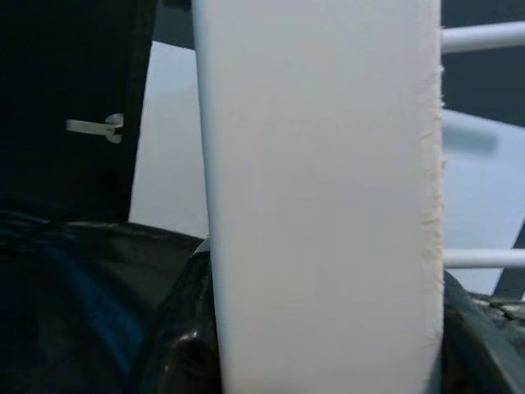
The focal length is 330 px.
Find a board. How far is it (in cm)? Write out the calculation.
Position in the image: (321, 198)
Opposite edges: (207, 197), (440, 195)
Size in the image = √((440 - 207)² + (197 - 195)²) = 233 px
Actual size ≈ 4.1 cm
Depth = focal length · actual size / size in the image = 330 · 4.1 / 233 = 5.8 cm
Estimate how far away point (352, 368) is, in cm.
6.0
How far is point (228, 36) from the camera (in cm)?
5.7
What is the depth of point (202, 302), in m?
0.06
